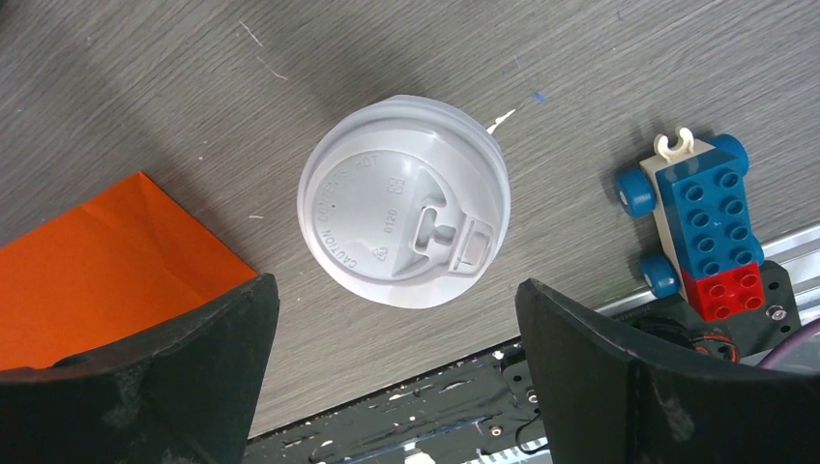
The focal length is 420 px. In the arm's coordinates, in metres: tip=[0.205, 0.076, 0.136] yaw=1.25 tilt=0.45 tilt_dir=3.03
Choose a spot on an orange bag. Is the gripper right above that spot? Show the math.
Orange bag: at (121, 265)
Spot straight below the gripper: (403, 256)
Offset right in the image ≈ -0.157 m
Offset up in the image ≈ -0.029 m
Image right, in the arm's axes = (cos(yaw), sin(yaw)) = (cos(1.25), sin(1.25)) = (0.315, 0.949)
Image up, in the arm's axes = (-sin(yaw), cos(yaw)) = (-0.949, 0.315)
Move = offset right · image right + offset up · image up = -0.157 · (0.315, 0.949) + (-0.029) · (-0.949, 0.315) = (-0.022, -0.158) m
New position = tip + move = (0.205, 0.076) + (-0.022, -0.158) = (0.183, -0.082) m
Length of the move = √((-0.022)² + (-0.158)²) = 0.160 m
Lined up (within 0.02 m)? 0.160 ≥ 0.02, so no
